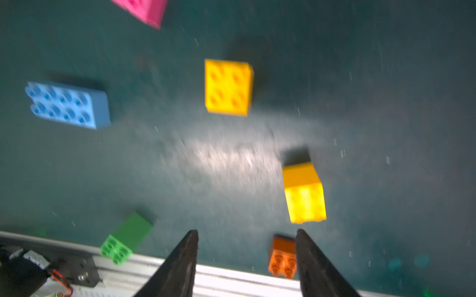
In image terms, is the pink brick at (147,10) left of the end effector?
yep

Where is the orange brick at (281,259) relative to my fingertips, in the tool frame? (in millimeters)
In gripper coordinates, the offset from the fingertips to the orange brick at (281,259) is 48 mm to the right, 119 mm down and 63 mm forward.

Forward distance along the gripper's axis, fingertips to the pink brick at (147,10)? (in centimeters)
Depth-wise, along the approach, the pink brick at (147,10) lies in front of the fingers by 10 cm.

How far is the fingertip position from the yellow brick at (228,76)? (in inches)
The yellow brick at (228,76) sits 4 in from the gripper's fingertips.

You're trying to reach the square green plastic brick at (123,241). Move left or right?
To reach the square green plastic brick at (123,241), the hand has to go left.

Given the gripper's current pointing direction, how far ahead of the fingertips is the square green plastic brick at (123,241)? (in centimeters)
The gripper's remaining advance to be level with the square green plastic brick at (123,241) is 7 cm.

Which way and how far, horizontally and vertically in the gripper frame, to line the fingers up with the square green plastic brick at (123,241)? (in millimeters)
To line the gripper up with the square green plastic brick at (123,241) in its own frame, it should move 143 mm to the left and 97 mm down.

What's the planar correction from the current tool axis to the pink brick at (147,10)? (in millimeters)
The sideways and vertical offset from the gripper's axis to the pink brick at (147,10) is 75 mm to the left and 118 mm up.

